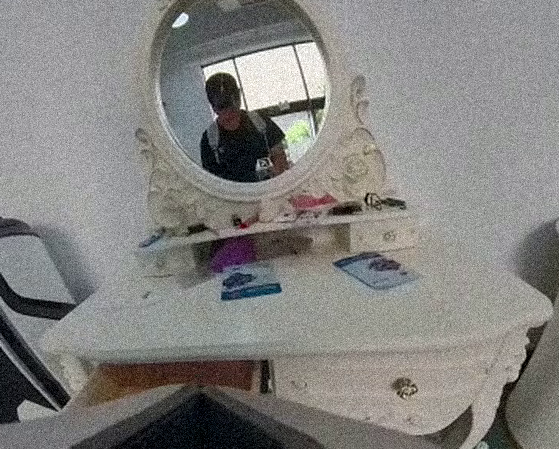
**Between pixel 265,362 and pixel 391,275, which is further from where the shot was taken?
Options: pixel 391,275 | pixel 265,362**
pixel 391,275

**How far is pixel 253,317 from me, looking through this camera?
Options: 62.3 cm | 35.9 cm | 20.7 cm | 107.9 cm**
35.9 cm

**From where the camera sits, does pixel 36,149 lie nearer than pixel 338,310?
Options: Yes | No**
No

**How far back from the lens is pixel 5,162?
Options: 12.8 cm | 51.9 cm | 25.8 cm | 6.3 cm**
51.9 cm

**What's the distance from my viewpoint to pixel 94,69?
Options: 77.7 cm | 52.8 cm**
52.8 cm

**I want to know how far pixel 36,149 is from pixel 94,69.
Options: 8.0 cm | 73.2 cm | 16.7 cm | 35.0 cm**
35.0 cm

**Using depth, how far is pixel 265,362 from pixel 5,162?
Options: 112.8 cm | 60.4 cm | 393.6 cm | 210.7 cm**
112.8 cm

